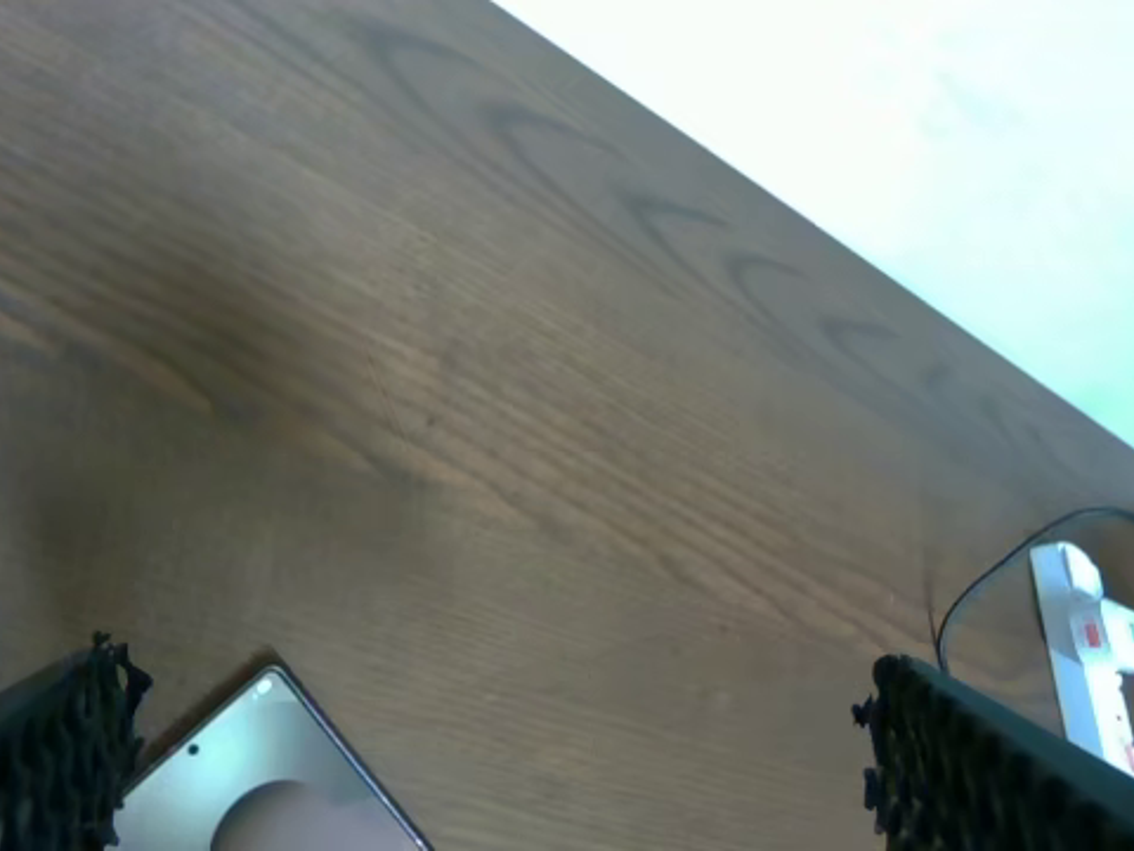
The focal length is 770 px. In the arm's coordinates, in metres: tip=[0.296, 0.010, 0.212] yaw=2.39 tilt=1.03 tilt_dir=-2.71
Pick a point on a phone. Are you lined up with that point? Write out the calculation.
Phone: pixel (263, 783)
Going straight down, the gripper lands at: (166, 761)
Error right in the picture: about 0.035 m
Error up in the picture: about -0.005 m
Picture right, in the arm's axes = (cos(yaw), sin(yaw)) = (cos(2.39), sin(2.39)) = (-0.731, 0.683)
Picture up, in the arm's axes = (-sin(yaw), cos(yaw)) = (-0.683, -0.731)
Move = error right * picture right + error up * picture up = 0.035 * (-0.731, 0.683) + (-0.005) * (-0.683, -0.731) = (-0.022, 0.028) m
Goal = tip + move = (0.296, 0.010) + (-0.022, 0.028) = (0.274, 0.038) m
Distance to move = sqrt((-0.022)^2 + 0.028^2) = 0.036 m
Lined up (within 0.02 m)? 0.036 >= 0.02, so no
